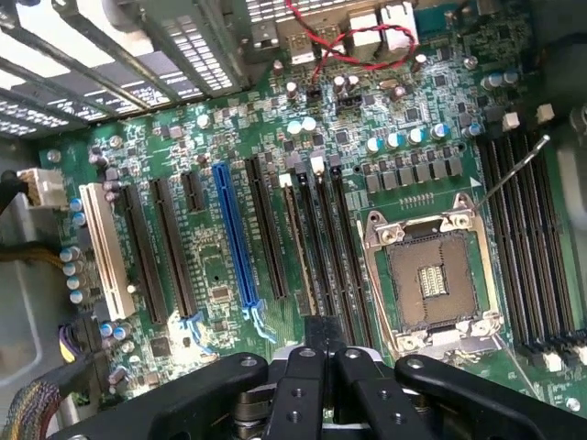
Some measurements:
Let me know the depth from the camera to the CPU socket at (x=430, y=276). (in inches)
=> Its depth is about 9.0 in.
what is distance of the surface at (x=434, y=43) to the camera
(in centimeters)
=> Around 22.1 cm.
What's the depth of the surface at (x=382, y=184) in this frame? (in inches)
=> Around 8.8 in.
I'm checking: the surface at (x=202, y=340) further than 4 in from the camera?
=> Yes
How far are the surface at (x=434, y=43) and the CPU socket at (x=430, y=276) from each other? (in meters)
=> My estimate is 0.145 m.
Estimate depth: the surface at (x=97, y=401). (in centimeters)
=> 23.3 cm.
